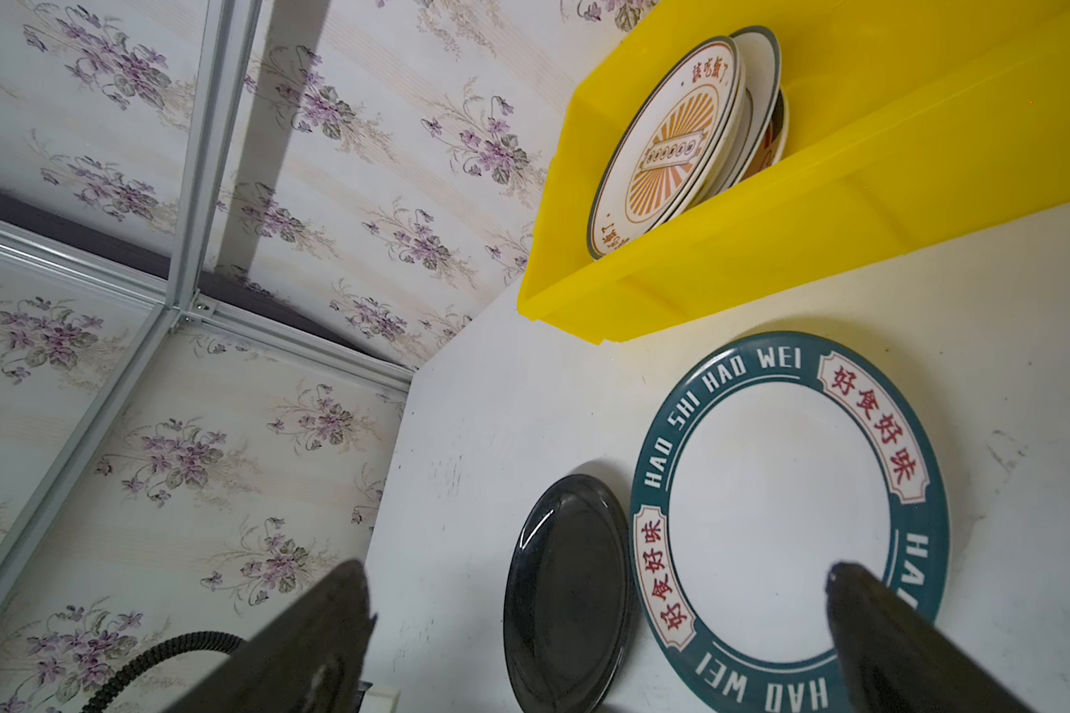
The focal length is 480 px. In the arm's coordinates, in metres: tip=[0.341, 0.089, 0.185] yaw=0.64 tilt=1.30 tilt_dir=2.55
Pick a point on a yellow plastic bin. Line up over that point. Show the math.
Yellow plastic bin: pixel (1039, 49)
Spot straight below the gripper: (938, 648)
Gap right in the picture ≈ 0.119 m
Gap up in the picture ≈ 0.130 m
Picture right, in the arm's axes = (cos(yaw), sin(yaw)) = (cos(0.64), sin(0.64)) = (0.802, 0.597)
Picture up, in the arm's axes = (-sin(yaw), cos(yaw)) = (-0.597, 0.802)
Move = gap right · picture right + gap up · picture up = 0.119 · (0.802, 0.597) + 0.130 · (-0.597, 0.802) = (0.018, 0.175) m
New position = tip + move = (0.341, 0.089) + (0.018, 0.175) = (0.359, 0.264) m
Distance to move = √(0.018² + 0.175²) = 0.176 m
Lined up already (within 0.02 m)? 0.176 ≥ 0.02, so no
